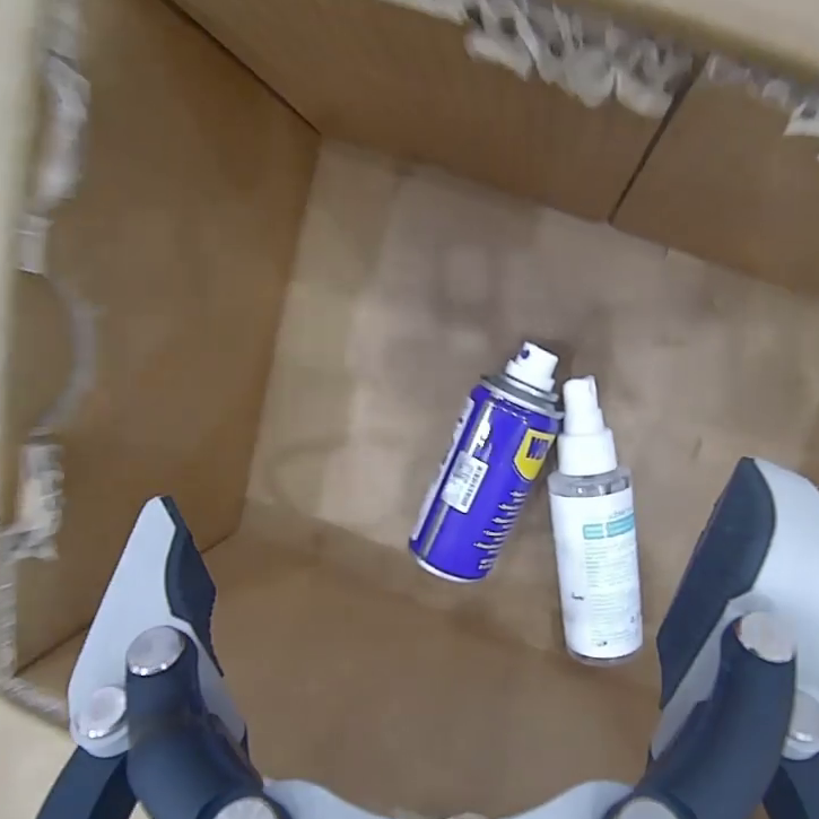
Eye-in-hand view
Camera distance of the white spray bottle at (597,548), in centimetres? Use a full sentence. The distance from the camera to the white spray bottle at (597,548) is 25.4 cm.
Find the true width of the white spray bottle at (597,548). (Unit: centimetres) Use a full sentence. The width of the white spray bottle at (597,548) is 3.8 cm.
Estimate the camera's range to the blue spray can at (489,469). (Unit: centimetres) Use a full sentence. The blue spray can at (489,469) lies at roughly 24.9 cm from the camera.
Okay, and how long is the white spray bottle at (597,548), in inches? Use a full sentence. The object referred to as the white spray bottle at (597,548) is roughly 5.4 in long.
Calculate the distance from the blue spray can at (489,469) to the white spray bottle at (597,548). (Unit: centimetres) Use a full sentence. The distance of the blue spray can at (489,469) from the white spray bottle at (597,548) is about 6.2 cm.
